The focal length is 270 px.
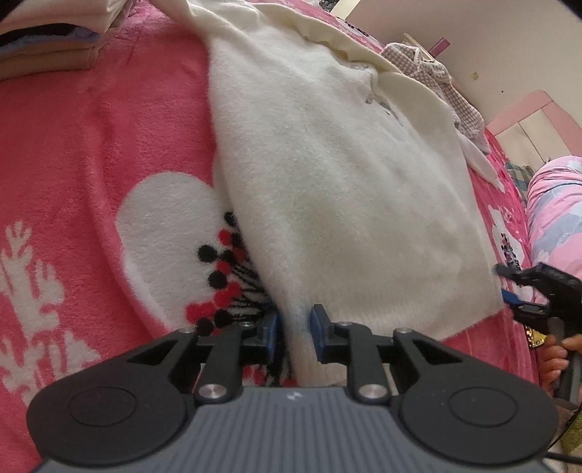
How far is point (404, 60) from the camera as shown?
542 mm

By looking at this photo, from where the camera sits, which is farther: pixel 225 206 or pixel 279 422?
pixel 225 206

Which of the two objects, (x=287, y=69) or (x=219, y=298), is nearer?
(x=219, y=298)

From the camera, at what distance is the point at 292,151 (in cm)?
18.5

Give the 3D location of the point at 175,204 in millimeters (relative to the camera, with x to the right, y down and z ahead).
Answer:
(-69, -26, 145)

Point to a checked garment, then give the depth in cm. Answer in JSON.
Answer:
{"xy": [437, 73], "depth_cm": 56.0}

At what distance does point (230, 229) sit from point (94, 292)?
0.283 ft

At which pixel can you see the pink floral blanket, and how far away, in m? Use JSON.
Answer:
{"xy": [91, 146], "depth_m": 0.127}

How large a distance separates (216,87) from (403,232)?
192 mm

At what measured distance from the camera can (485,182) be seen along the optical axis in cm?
56.8

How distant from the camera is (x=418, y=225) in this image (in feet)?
0.711

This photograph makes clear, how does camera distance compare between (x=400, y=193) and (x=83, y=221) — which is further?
(x=400, y=193)

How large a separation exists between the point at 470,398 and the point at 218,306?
12.0 cm

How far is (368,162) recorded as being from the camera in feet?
0.728

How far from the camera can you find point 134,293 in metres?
0.111

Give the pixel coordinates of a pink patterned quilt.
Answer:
[557,218]

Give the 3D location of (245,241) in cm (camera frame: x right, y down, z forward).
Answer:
(-2.7, -0.4, 15.1)

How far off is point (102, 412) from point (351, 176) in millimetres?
205

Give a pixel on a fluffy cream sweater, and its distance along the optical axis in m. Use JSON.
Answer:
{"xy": [327, 175], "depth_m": 0.188}

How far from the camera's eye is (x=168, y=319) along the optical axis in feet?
0.392

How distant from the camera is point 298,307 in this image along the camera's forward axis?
140 mm
